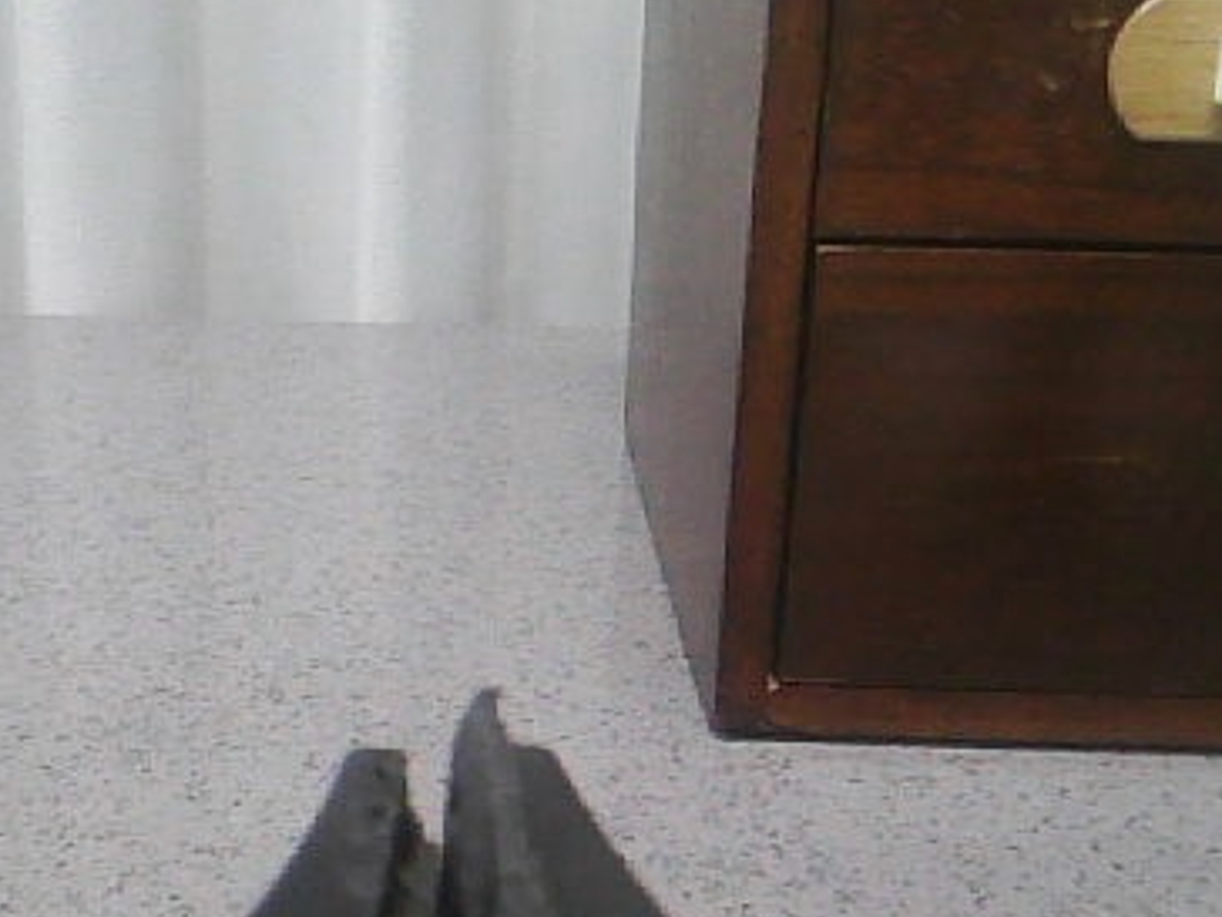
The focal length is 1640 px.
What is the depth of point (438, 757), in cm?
37.0
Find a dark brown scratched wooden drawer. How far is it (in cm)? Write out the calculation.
Location: (1099, 471)
Endpoints: (1151, 693), (1166, 257)
Apparent size = sqrt((1166 - 1151)^2 + (693 - 257)^2) = 436 px
Real size: about 9.8 cm
Distance = focal length * real size / apparent size = 1640 * 9.8 / 436 = 36.9 cm
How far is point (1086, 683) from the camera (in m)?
0.37
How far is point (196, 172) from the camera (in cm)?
78.2
